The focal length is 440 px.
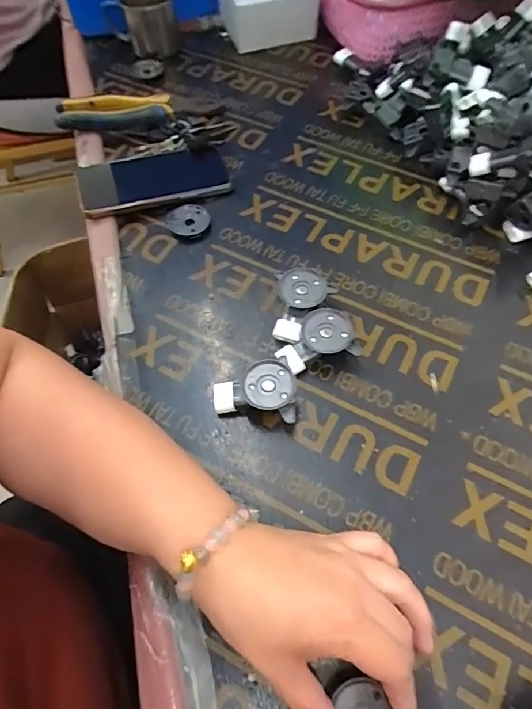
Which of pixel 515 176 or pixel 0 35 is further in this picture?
pixel 0 35

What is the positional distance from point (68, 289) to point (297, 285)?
1.787ft

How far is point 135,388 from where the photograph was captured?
37.8cm

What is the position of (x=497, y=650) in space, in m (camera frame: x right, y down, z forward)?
(0.150, 0.192, 0.285)

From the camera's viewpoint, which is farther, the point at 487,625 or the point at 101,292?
the point at 101,292

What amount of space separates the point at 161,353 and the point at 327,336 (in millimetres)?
149

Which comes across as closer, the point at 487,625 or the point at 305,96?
the point at 487,625

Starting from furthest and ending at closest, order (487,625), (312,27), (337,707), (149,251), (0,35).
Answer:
(0,35), (312,27), (149,251), (487,625), (337,707)

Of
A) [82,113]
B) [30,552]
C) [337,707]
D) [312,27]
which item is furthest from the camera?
[312,27]

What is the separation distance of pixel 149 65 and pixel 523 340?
561 mm

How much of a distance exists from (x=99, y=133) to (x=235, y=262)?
260 millimetres

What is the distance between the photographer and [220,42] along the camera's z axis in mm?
622

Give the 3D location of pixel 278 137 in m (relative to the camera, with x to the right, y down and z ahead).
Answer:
(0.016, -0.261, 0.529)

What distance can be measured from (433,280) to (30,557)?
0.44 metres

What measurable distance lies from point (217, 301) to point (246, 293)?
0.03m

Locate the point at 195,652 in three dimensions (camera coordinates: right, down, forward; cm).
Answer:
(-4.6, 19.6, 28.9)

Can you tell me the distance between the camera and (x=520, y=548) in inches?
12.36

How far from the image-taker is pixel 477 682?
0.909ft

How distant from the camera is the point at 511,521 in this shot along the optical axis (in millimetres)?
323

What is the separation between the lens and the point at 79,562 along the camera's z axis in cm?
40.3

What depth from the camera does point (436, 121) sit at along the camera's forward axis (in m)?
0.45

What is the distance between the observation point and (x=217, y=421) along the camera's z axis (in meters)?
0.37

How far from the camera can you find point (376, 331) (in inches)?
15.82
